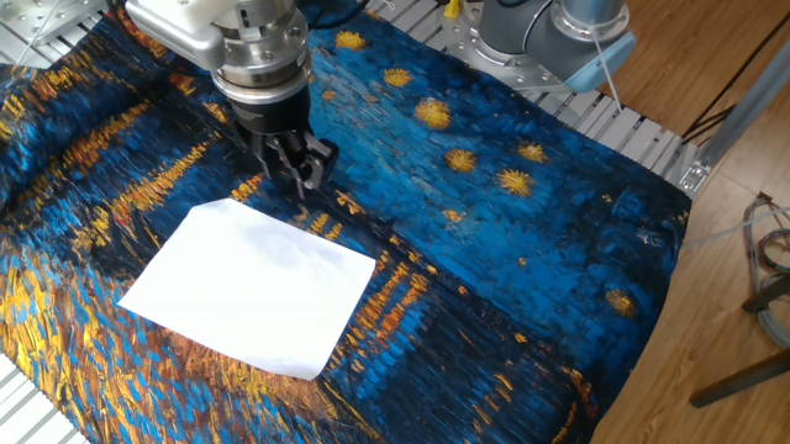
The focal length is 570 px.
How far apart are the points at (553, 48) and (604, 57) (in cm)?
7.9
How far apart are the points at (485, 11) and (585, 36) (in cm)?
20.8
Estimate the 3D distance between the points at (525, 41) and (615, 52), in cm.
14.8
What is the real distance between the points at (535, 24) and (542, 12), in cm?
1.9
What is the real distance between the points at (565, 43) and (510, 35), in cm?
12.2
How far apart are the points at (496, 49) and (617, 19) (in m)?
0.235
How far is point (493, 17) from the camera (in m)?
0.952
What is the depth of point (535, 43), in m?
0.910
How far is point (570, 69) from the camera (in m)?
0.880
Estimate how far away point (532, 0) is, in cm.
89.4
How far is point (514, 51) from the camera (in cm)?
98.6
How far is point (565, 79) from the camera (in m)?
0.903
